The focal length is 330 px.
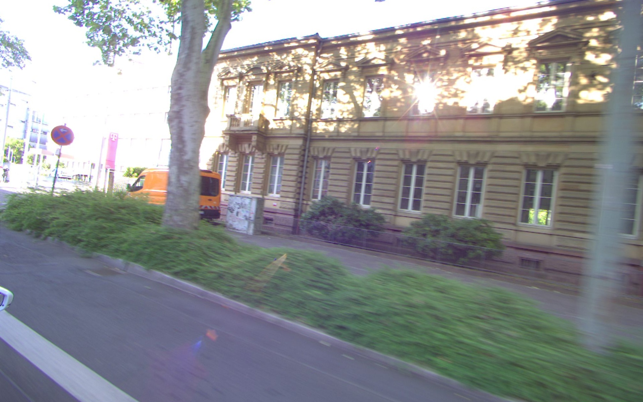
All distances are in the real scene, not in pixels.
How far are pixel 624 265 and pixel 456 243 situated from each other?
8203 mm

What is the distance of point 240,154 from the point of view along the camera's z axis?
2019 centimetres

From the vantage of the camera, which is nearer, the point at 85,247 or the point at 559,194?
the point at 85,247

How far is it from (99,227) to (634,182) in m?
8.76

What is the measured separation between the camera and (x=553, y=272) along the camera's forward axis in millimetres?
12448

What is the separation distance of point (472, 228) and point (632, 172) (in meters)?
8.46

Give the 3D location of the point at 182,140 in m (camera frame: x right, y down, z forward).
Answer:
(-2.88, -1.37, 6.76)

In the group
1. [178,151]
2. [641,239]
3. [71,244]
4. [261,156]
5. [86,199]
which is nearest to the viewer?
[178,151]

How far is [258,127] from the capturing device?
1860 centimetres

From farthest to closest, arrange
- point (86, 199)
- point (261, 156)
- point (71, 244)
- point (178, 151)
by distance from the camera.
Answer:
point (261, 156), point (86, 199), point (71, 244), point (178, 151)

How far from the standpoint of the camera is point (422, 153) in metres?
15.1

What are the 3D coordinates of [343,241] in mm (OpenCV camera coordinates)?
(878, 1310, 14297)

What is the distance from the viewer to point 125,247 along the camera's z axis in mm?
6359

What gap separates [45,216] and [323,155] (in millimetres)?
12129

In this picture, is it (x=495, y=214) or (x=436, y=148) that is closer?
(x=495, y=214)

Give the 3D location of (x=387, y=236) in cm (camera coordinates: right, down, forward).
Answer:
(307, 122, 1559)

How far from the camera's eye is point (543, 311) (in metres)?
7.03

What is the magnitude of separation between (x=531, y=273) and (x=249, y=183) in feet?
49.3

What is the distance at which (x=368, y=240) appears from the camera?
1612cm

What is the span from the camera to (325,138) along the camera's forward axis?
1755 cm

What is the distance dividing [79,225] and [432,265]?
1000 centimetres

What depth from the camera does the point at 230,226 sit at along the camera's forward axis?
48.6 feet
